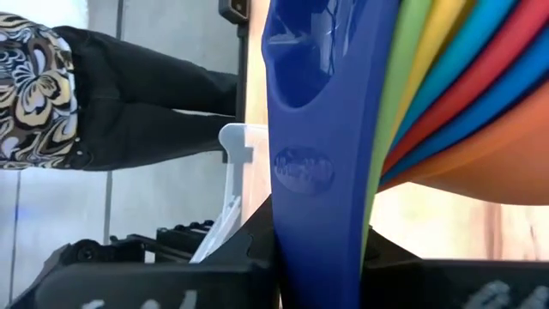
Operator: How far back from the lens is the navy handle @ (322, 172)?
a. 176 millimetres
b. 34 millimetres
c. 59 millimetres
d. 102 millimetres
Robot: c.
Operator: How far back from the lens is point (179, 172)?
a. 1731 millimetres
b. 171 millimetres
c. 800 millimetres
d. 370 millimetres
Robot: a.
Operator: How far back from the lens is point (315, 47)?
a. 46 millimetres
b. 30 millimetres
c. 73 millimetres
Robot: c.
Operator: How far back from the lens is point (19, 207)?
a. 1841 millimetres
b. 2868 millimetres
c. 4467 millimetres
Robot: b.
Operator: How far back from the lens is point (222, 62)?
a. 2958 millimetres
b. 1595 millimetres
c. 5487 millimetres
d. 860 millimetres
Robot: b.
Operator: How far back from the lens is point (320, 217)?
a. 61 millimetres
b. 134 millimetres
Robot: a.
